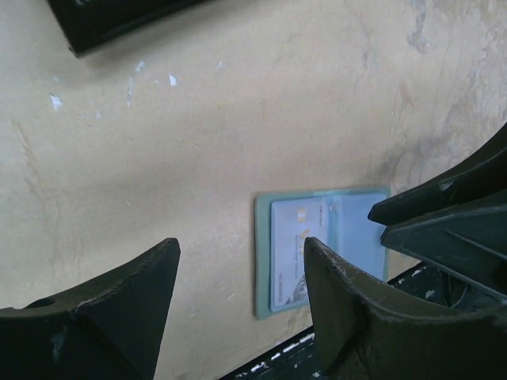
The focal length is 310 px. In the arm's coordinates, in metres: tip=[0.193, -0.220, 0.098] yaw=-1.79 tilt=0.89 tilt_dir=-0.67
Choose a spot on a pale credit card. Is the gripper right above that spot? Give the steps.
Pale credit card: at (298, 219)
Where the gripper would land: (189, 221)
Error right in the picture ≈ 0.095 m
Error up in the picture ≈ -0.004 m
Picture right, in the arm's axes = (cos(yaw), sin(yaw)) = (cos(-1.79), sin(-1.79)) = (-0.217, -0.976)
Picture up, in the arm's axes = (-sin(yaw), cos(yaw)) = (0.976, -0.217)
Move = error right * picture right + error up * picture up = 0.095 * (-0.217, -0.976) + (-0.004) * (0.976, -0.217) = (-0.025, -0.092) m
Target = tip + move = (0.193, -0.220) + (-0.025, -0.092) = (0.168, -0.312) m
Distance to move = sqrt((-0.025)^2 + (-0.092)^2) = 0.095 m
Lined up (within 0.02 m)? 0.095 >= 0.02, so no
